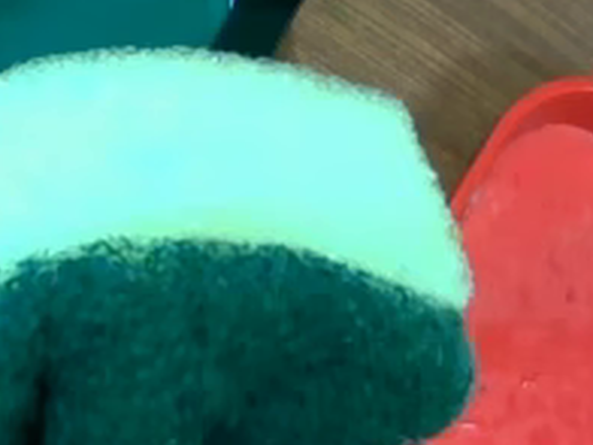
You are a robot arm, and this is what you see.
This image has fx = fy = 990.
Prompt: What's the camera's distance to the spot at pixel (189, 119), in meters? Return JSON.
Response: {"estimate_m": 0.081}

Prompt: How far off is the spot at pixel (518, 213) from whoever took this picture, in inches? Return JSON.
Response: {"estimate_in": 14.0}

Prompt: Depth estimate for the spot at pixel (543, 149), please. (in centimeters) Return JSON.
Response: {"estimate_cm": 36.2}

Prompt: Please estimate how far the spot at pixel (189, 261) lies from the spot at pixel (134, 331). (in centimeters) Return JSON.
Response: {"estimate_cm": 0.8}

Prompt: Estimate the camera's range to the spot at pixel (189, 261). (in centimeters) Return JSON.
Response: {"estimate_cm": 7.4}

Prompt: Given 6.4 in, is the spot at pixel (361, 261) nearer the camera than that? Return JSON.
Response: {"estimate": true}

